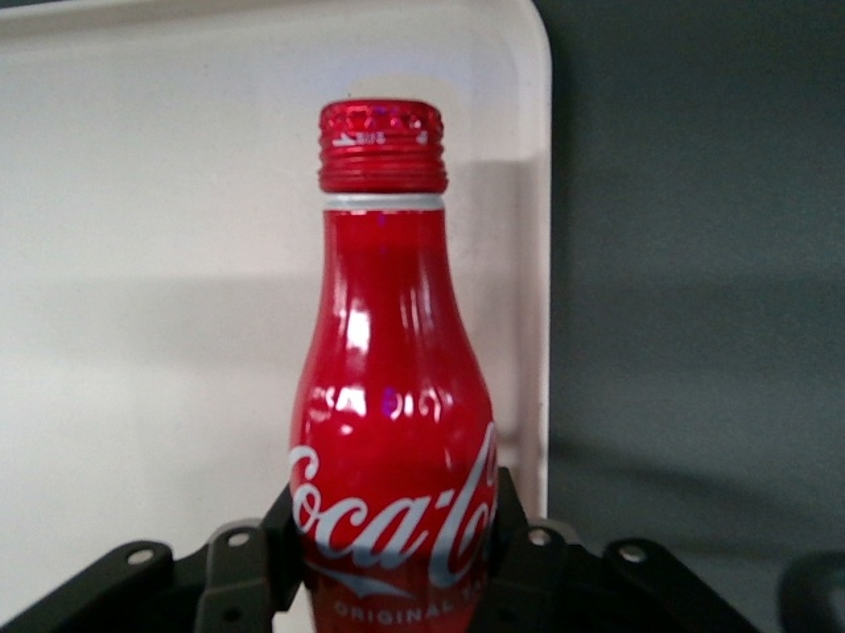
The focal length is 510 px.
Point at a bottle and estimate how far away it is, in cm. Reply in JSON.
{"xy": [391, 462], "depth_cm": 11.1}
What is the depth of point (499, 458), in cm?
18.4
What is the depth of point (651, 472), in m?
0.18
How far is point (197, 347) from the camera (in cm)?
20.0
